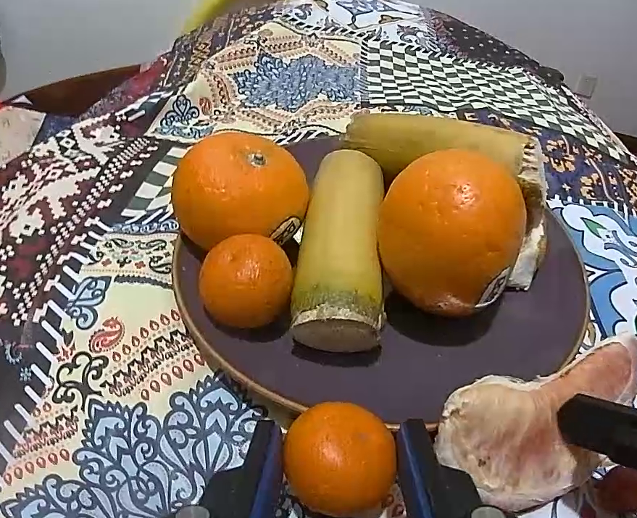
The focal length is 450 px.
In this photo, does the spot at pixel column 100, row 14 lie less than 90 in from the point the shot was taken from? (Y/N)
Y.
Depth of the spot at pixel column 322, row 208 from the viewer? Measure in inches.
Around 7.5 in.
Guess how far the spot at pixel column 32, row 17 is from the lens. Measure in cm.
Around 107.0 cm.
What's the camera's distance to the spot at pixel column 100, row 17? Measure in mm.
Around 1140 mm.
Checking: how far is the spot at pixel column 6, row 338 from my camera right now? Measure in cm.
Around 16.2 cm.
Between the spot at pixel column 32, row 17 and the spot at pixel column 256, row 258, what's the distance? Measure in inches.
Around 59.9 in.
